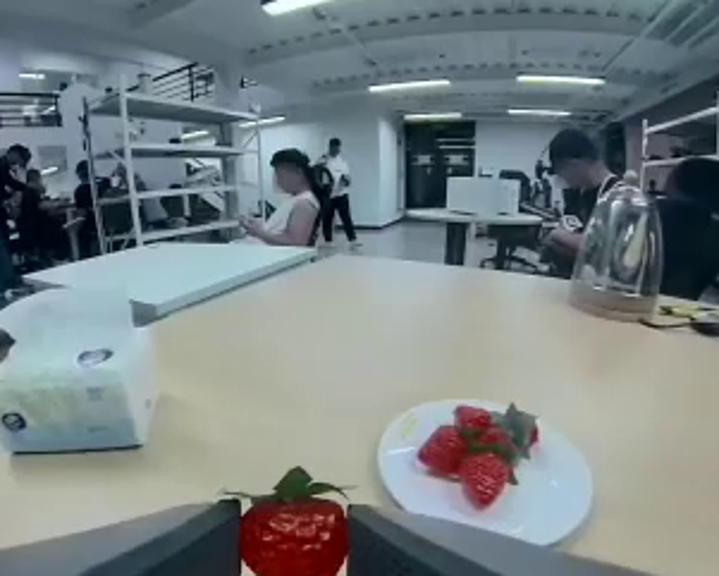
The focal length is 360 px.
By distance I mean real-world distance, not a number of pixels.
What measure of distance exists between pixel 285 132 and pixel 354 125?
116.5 centimetres

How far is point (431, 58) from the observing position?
470.0 cm

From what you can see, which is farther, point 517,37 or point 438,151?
point 438,151

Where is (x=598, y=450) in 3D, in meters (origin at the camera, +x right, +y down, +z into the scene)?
(0.199, 0.125, 0.257)

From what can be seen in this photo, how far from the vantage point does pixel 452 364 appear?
0.402m

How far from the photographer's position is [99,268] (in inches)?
36.60

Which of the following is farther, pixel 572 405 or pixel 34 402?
pixel 572 405

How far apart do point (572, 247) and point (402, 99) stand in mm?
4627

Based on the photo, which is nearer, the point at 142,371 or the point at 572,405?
the point at 142,371

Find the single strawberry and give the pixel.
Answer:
(292,548)

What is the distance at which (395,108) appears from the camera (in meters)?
5.284

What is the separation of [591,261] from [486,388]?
380mm

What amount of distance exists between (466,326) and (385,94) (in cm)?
551.4

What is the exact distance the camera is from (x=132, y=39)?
9.319ft

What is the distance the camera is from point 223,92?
13.239 feet

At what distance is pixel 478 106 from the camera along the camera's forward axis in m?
5.100

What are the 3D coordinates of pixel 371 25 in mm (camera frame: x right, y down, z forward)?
(227, -3020, 3761)

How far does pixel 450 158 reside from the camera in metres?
5.276
